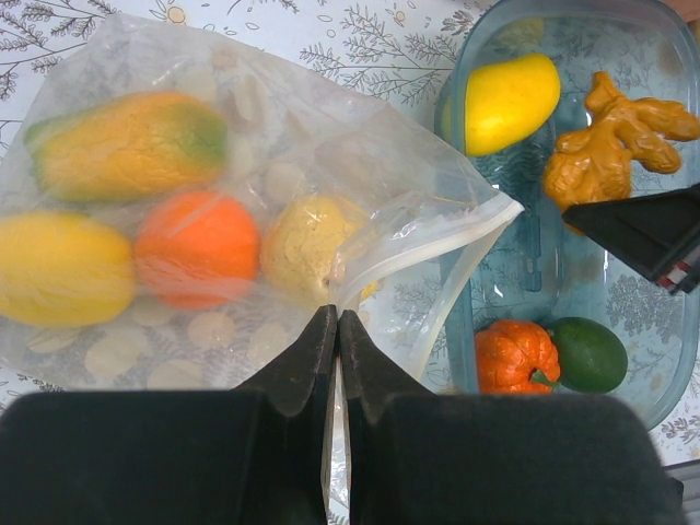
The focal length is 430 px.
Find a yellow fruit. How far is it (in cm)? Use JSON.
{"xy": [60, 268], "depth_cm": 23.4}
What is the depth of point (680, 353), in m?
0.396
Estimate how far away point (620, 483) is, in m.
0.029
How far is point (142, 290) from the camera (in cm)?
26.5
